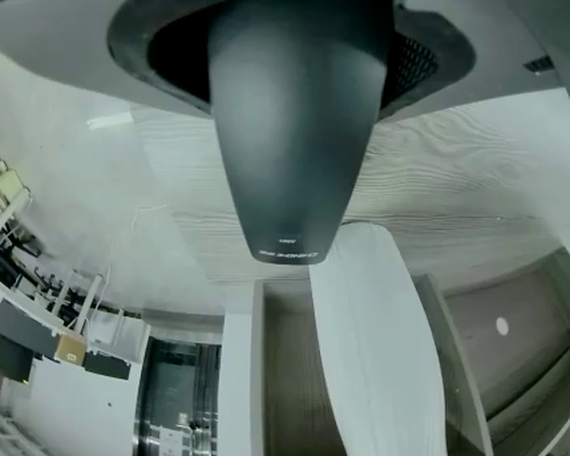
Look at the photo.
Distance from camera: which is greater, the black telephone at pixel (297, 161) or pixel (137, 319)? pixel (137, 319)
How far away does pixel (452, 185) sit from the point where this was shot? about 14.2 centimetres
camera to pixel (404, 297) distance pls about 13.0 centimetres
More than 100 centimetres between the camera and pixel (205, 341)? yep
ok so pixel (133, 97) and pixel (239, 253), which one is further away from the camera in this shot pixel (239, 253)
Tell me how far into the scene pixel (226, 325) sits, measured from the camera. about 34.4 centimetres
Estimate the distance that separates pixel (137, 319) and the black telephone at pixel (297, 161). about 342.5 centimetres
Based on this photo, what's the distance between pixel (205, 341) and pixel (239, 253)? about 285.2 centimetres
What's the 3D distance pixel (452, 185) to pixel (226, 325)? about 39.1 centimetres
